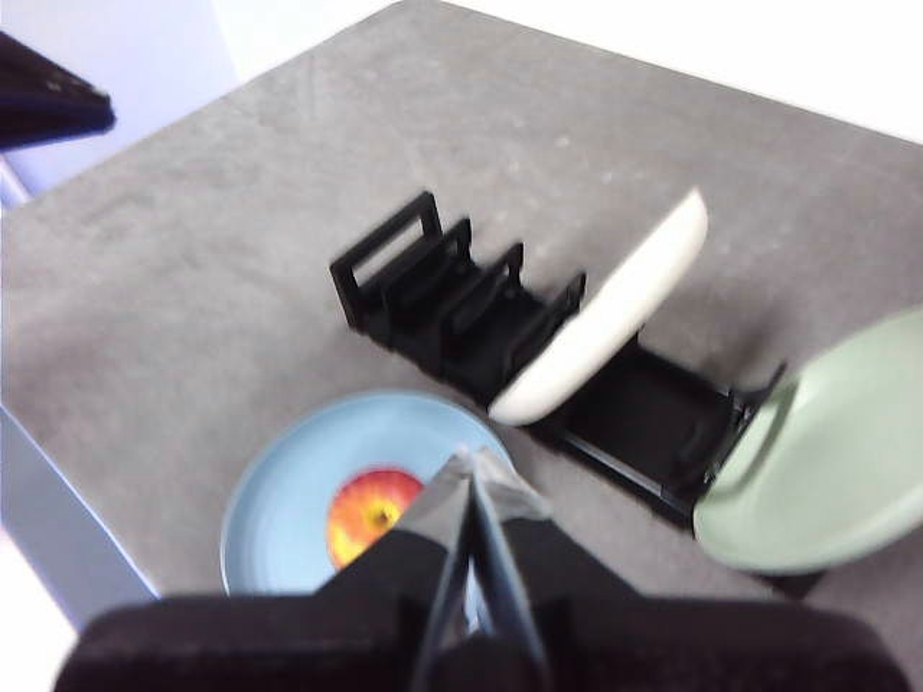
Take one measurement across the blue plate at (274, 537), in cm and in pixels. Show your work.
Actual span ≈ 18.9 cm
Edge pixels: (220, 562), (458, 407)
Apparent span = √((458 − 220)² + (562 − 407)²) = 284 px
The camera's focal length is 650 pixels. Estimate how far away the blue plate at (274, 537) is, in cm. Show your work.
Distance from the camera = focal length × actual span / apparent span = 650 × 18.9 / 284 = 43.3 cm
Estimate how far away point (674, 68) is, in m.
0.815
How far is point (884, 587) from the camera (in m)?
0.403
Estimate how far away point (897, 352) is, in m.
0.407
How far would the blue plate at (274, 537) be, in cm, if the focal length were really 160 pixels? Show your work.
Distance from the camera = focal length × actual span / apparent span = 160 × 18.9 / 284 = 10.6 cm
